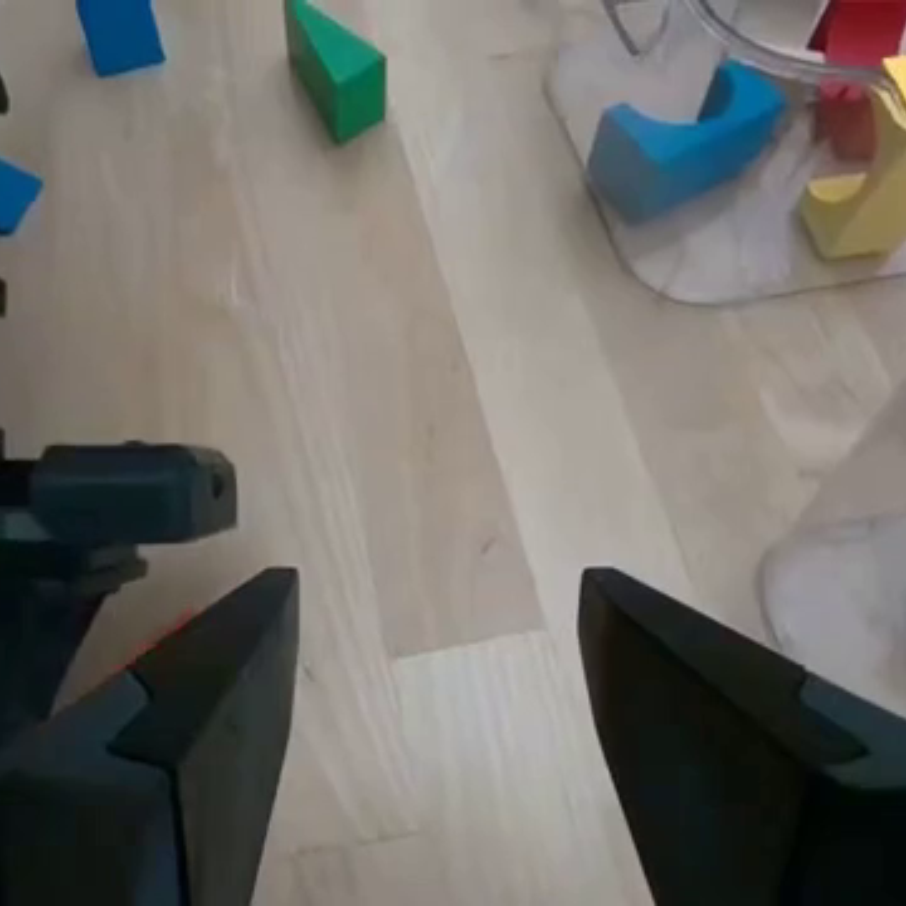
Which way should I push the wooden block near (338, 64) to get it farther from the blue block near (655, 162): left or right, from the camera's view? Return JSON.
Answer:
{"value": "left"}
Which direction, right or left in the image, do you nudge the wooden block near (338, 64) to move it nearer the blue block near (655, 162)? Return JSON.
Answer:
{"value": "right"}
